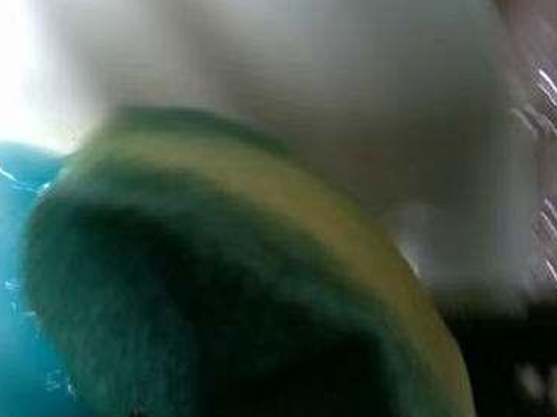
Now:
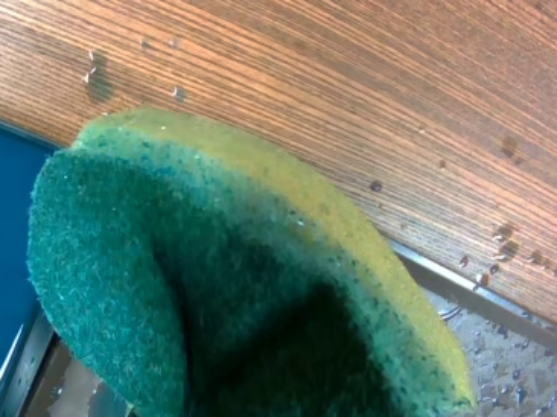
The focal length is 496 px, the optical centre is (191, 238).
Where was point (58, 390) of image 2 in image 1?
out of view
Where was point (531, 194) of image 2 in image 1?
out of view
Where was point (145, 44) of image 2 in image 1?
out of view
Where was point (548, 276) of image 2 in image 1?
out of view
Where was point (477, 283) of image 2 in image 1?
out of view
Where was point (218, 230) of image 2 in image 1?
moved
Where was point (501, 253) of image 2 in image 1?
out of view
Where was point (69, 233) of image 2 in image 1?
moved
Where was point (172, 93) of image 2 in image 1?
out of view
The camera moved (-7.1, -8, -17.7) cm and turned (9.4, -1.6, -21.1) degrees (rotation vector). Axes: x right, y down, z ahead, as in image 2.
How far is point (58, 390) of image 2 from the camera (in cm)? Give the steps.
Match in image 1: out of view, so can't triangulate
Estimated depth ≈ 23.4 cm
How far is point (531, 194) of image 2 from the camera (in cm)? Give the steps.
Match in image 1: out of view, so can't triangulate
Estimated depth ≈ 25.9 cm
